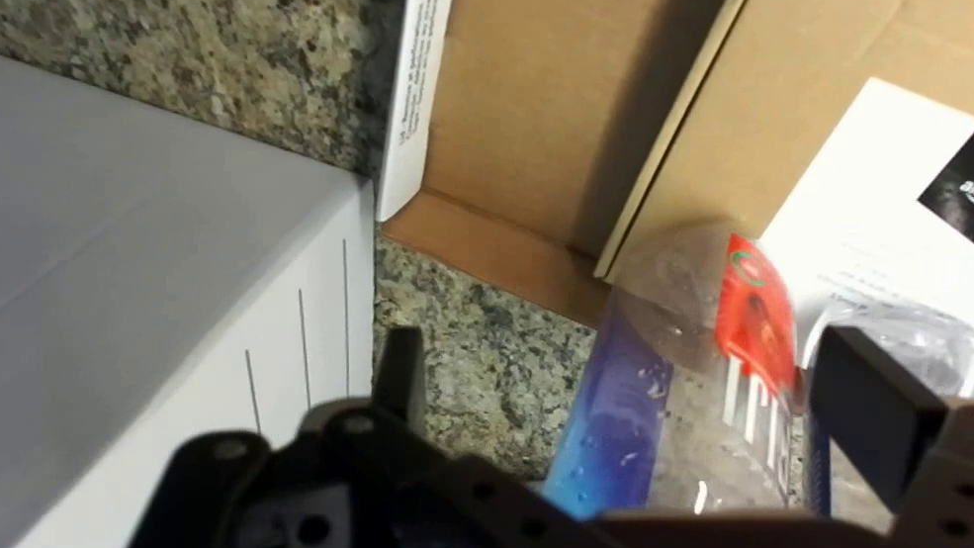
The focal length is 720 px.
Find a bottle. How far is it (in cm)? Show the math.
Location: (679, 418)
Edge pixels: (586, 365), (794, 382)
Apparent span = sqrt((794 - 586)**2 + (382 - 365)**2) = 209 px
Physical span ~ 6.5 cm
Distance = focal length * physical span / apparent span = 720 * 6.5 / 209 = 22.4 cm
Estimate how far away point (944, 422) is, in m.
0.123
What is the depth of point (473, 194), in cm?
35.8
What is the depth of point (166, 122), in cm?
38.2
